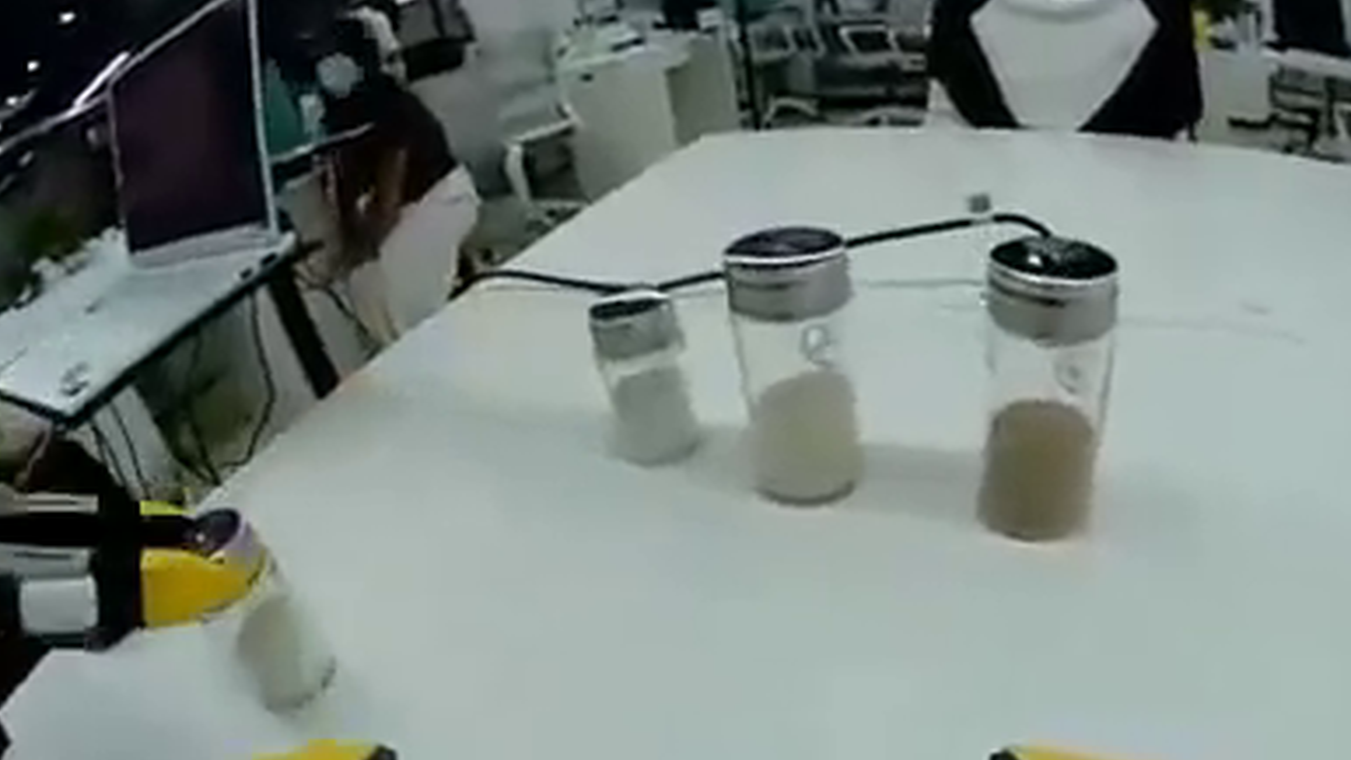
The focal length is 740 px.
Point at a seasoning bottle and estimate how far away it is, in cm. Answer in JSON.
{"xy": [789, 281], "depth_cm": 29.5}
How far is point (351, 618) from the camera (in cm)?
33.9
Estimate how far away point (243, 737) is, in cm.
27.7
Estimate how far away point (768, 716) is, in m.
0.258
